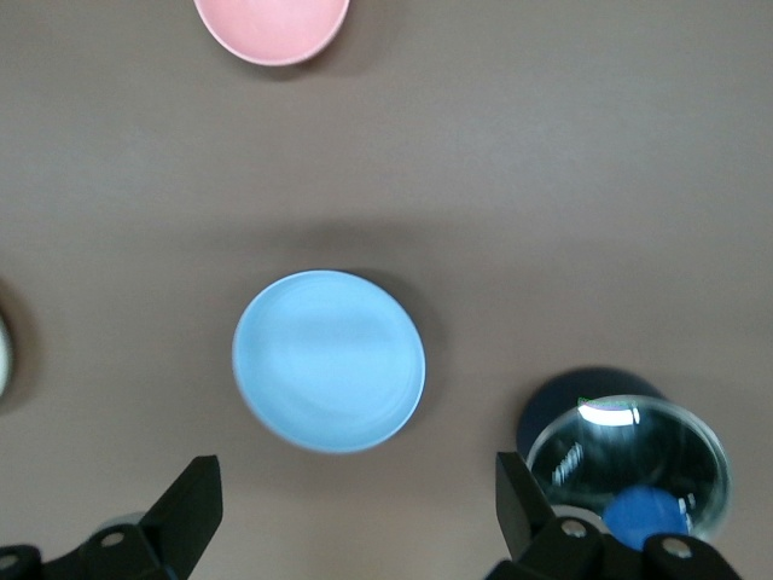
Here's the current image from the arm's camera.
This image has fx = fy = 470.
Up/down (gripper camera) from the gripper axis to the pink plate near (272,33) - up
the blue plate near (329,353) forward separation from fingertips along the tool axis - 33 centimeters
the pink plate near (272,33) forward distance from tips along the tool axis - 30 centimeters
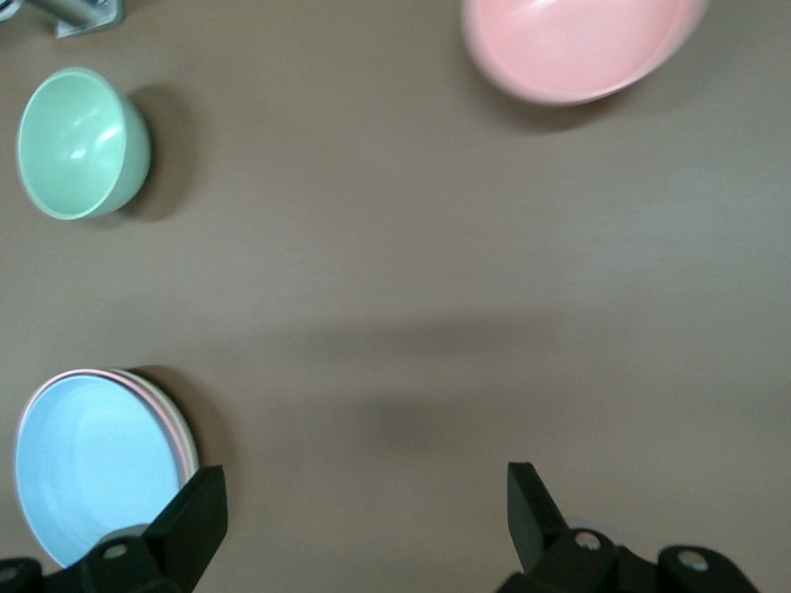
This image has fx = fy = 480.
Up/down (gripper camera) from the gripper axis to the pink plate near (566,52) - up
the blue plate near (97,462) forward separation from fingertips along the tool axis - 28 centimeters
the pink plate near (566,52) forward distance from tips along the tool axis - 19 centimeters
